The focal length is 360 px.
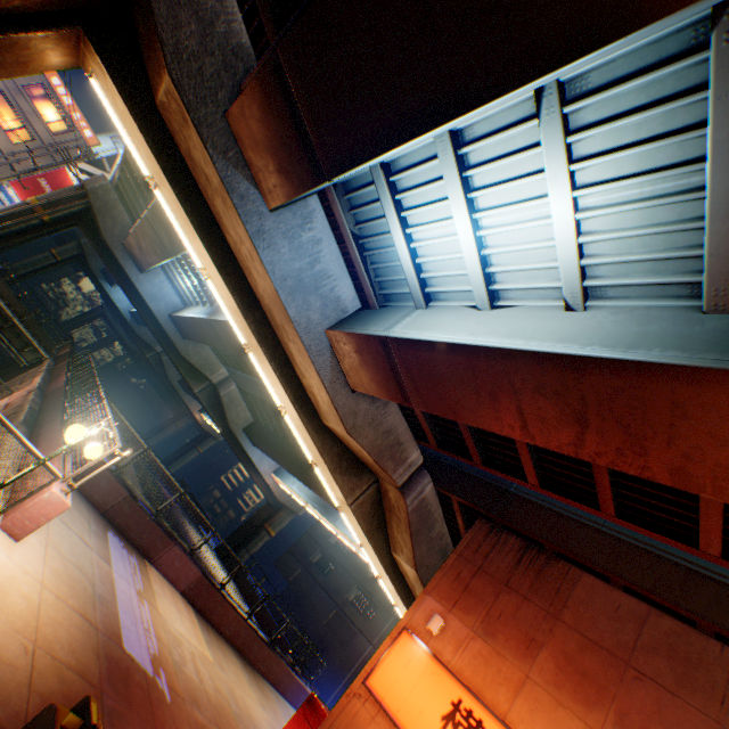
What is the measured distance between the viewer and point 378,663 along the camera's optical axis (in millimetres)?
9445

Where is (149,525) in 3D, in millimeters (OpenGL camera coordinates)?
(-7667, -5755, -13016)

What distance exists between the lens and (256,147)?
788cm

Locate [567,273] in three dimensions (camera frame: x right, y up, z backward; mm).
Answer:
(3262, 1453, -5848)

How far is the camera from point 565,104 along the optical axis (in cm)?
496

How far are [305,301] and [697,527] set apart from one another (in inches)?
379

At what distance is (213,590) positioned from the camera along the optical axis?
14.8 m

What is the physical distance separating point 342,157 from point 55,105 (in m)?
40.7

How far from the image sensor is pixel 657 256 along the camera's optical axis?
200 inches

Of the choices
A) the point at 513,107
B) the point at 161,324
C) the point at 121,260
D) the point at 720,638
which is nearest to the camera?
the point at 513,107

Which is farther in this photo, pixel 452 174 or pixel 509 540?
pixel 509 540

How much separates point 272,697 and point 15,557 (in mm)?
14584

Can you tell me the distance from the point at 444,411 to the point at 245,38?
9334 millimetres

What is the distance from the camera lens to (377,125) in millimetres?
5418

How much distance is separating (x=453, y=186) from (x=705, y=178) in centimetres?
340

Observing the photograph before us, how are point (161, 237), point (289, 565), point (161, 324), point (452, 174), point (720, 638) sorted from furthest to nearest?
point (289, 565), point (161, 324), point (161, 237), point (720, 638), point (452, 174)

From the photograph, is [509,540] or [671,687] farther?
[509,540]

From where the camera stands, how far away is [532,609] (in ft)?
30.8

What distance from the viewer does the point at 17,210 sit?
21.9 meters

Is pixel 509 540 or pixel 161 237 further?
pixel 161 237

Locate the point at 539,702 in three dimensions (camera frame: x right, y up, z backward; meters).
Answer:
(3.78, -7.30, -7.88)

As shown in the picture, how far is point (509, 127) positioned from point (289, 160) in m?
4.13

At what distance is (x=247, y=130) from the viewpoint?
7785mm
